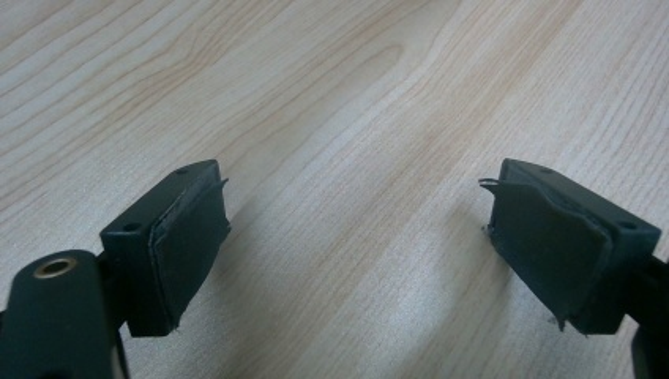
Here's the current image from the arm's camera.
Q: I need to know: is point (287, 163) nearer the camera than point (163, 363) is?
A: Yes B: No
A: B
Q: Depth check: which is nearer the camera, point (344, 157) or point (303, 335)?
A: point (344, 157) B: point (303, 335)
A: B
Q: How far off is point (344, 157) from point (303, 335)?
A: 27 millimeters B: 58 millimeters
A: B
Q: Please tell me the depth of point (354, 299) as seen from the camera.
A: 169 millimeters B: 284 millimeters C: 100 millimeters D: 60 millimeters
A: C
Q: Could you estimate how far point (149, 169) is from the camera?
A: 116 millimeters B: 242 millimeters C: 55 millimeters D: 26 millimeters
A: A
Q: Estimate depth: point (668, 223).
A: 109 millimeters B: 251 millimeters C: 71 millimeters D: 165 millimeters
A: A
